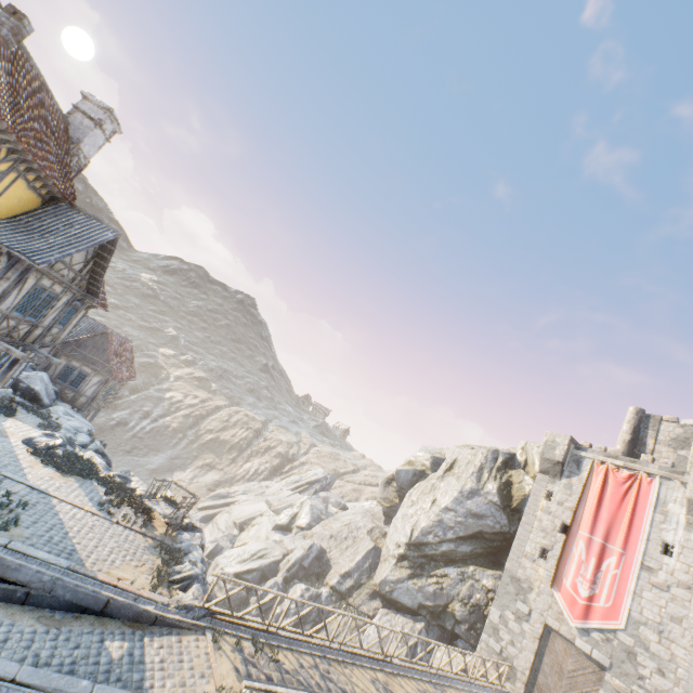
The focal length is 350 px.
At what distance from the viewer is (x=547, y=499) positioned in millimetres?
22844

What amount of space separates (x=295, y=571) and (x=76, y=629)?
2485cm

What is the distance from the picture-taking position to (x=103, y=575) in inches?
404

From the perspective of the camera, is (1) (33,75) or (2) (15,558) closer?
(2) (15,558)

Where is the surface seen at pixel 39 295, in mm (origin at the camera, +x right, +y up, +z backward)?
(-12140, 2034, -13703)

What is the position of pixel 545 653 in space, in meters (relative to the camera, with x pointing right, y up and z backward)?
(10.60, -16.38, -18.48)

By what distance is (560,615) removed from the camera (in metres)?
18.7

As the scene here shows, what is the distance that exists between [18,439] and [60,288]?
7.54 meters

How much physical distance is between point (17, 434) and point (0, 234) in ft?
32.3

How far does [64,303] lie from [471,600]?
96.9ft

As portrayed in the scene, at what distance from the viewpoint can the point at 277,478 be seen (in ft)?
180

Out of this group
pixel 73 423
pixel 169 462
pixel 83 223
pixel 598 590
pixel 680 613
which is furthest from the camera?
pixel 169 462

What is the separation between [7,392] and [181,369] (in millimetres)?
58404

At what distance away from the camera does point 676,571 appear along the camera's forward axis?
54.1 ft

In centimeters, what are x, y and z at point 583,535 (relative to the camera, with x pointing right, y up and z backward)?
(1347, -1076, -1973)

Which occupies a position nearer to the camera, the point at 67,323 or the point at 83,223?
the point at 83,223

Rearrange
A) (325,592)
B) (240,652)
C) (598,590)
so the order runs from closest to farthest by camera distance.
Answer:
1. (240,652)
2. (598,590)
3. (325,592)

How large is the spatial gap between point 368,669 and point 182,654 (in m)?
7.70

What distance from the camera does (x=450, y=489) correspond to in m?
28.5

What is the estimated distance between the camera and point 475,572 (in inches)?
950

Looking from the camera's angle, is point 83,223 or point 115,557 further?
point 83,223

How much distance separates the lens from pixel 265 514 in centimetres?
4022

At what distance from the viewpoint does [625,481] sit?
19719mm
